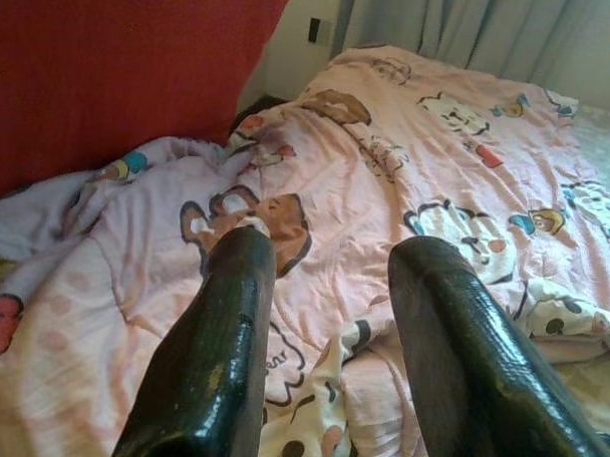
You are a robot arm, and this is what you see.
- I want to know how far the spot at pixel column 289, row 247 is from the camera.
A: 26 cm B: 56 cm
- B
- Say the depth of the spot at pixel column 147, row 168.
A: 559 cm B: 263 cm C: 58 cm D: 123 cm
- C
- I'd like to know how much farther the spot at pixel column 197, row 243 is than the spot at pixel column 27, row 279 from where the camera is.
A: 14 cm B: 7 cm
- A
- Which is the more distant of the spot at pixel column 26, row 141 and the spot at pixel column 561, row 297?
A: the spot at pixel column 561, row 297 B: the spot at pixel column 26, row 141
- A
- Camera distance of the spot at pixel column 173, row 305?
A: 45 cm B: 21 cm
- A
- Any idea how far the spot at pixel column 26, row 141 is from the spot at pixel column 561, row 297?
A: 34 cm B: 64 cm C: 117 cm
- B
